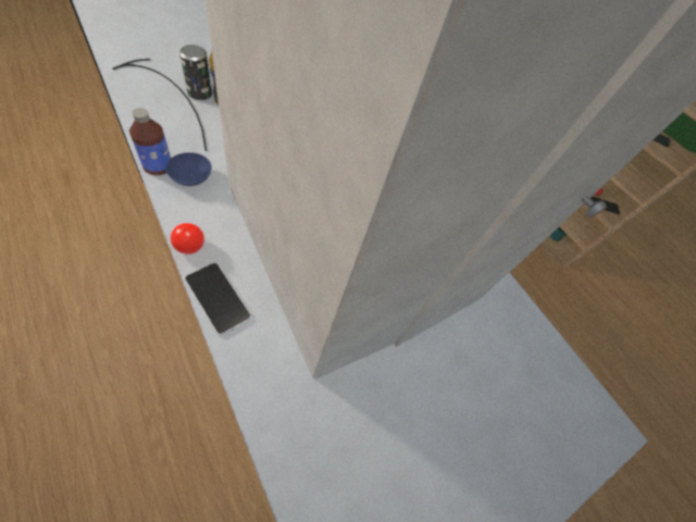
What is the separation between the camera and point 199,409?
1.423 meters

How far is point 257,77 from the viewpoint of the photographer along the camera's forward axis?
1.458 ft

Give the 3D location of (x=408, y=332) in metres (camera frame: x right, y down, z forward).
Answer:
(0.110, 0.130, 0.683)

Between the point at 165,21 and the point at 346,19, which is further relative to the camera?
the point at 165,21

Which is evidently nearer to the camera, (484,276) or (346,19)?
(346,19)

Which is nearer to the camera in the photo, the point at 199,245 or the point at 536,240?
the point at 536,240

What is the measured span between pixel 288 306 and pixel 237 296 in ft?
0.407

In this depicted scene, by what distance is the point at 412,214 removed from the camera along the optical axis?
1.014 feet

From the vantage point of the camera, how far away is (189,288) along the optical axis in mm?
733

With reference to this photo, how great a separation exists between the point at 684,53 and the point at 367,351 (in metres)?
0.571

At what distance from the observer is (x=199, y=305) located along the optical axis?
28.32 inches

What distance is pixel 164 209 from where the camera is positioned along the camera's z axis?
827 millimetres

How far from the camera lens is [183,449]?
1346 mm

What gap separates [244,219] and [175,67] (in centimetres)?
59.2

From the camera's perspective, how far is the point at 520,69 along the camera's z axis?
0.216m

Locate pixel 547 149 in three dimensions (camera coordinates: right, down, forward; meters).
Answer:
(0.173, -0.097, 0.324)

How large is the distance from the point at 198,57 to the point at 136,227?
1114mm
